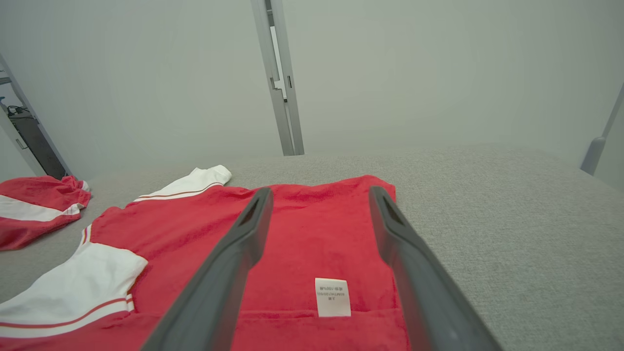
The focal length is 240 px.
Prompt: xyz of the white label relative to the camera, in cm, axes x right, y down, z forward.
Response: (1.7, 10.1, 18.9)

